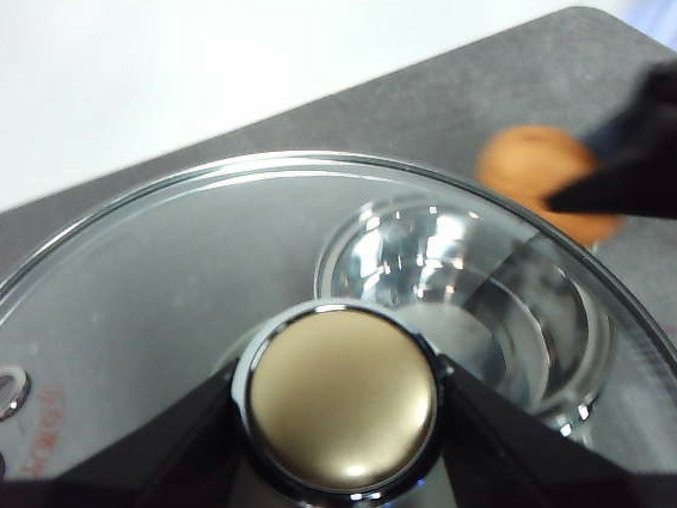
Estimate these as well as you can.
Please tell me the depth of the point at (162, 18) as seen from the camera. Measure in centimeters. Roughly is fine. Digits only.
60
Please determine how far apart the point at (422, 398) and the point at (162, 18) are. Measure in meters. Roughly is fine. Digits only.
0.60
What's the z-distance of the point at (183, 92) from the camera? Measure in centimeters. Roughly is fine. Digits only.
67
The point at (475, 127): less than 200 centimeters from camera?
yep
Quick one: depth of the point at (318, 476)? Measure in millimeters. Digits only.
95
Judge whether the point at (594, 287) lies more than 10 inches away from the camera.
nope
